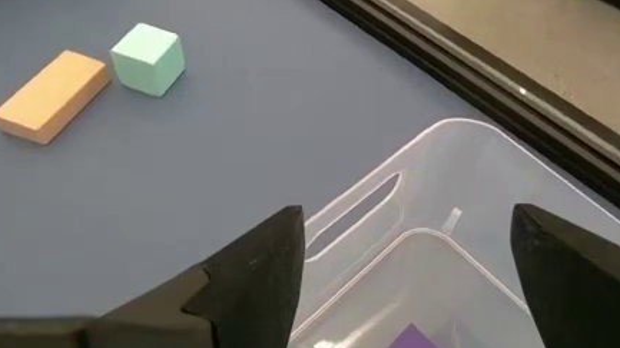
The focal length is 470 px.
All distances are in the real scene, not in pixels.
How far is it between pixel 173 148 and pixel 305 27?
0.476 ft

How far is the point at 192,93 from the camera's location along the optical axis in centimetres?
31.1

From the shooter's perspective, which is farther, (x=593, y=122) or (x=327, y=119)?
(x=593, y=122)

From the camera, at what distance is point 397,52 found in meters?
0.349

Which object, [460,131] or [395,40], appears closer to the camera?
[460,131]

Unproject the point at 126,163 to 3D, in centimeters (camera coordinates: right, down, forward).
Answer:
(-10.3, -0.6, 27.7)

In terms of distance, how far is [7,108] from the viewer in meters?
0.271

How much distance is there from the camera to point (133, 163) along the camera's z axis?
10.90 inches

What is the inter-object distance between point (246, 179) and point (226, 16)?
0.502 ft

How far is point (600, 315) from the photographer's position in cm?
6.9

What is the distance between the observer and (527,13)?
184.7 centimetres

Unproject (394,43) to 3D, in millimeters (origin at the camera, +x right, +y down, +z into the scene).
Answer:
(65, -100, 347)

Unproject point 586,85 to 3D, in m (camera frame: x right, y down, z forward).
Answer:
(1.028, -0.329, 1.605)

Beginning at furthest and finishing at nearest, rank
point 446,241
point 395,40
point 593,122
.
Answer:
point 593,122 → point 395,40 → point 446,241

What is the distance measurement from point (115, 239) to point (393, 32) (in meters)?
0.236

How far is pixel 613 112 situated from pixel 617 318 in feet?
5.954

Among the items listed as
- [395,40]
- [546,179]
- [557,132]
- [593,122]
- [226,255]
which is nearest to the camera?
[226,255]

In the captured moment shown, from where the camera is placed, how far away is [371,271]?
24.6cm

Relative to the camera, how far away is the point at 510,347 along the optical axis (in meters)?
0.225

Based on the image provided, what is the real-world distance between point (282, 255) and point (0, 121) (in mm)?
249

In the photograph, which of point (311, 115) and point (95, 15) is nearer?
point (311, 115)

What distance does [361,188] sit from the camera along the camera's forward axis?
18.1 centimetres

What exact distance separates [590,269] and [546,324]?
0.020 meters
